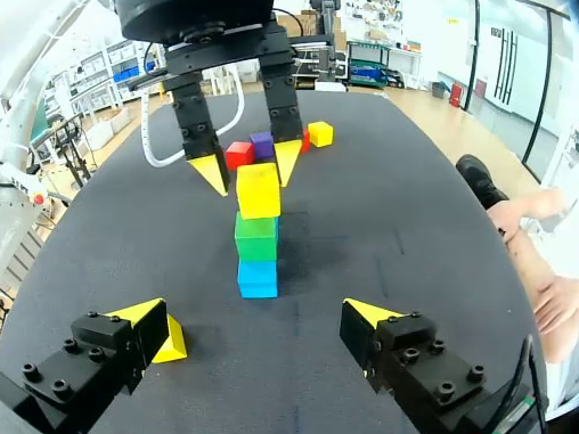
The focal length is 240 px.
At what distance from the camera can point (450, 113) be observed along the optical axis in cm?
284.2

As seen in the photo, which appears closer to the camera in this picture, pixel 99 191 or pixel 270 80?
pixel 270 80

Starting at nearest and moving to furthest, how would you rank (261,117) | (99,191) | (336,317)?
(336,317) → (99,191) → (261,117)

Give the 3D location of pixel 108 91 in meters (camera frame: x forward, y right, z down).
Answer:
(2.767, -2.936, -2.140)

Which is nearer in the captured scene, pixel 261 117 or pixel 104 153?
pixel 261 117

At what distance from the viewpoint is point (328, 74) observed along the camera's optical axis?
2283 millimetres

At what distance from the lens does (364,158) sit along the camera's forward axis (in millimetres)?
358

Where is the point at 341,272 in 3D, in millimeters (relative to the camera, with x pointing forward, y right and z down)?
(217, 49, 52)

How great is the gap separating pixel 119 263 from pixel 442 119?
3584 mm

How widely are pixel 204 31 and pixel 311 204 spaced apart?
0.22 m

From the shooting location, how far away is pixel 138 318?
70 millimetres

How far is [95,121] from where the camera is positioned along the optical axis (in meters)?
2.50

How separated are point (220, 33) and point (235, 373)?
8.87 inches

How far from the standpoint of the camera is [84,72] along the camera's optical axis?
2.65m

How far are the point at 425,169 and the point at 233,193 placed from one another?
0.994 feet

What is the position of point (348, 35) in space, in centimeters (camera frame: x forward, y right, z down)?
(310.3, 107.6, -300.2)

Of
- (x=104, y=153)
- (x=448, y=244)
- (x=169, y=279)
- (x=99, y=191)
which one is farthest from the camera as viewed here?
(x=104, y=153)

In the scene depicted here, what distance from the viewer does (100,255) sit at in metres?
0.22

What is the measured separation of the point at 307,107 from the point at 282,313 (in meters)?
0.47

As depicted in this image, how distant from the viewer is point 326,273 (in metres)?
0.22

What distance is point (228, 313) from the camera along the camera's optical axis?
7.37 inches

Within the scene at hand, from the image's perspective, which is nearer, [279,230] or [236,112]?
[279,230]

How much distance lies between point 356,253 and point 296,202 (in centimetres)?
9.5
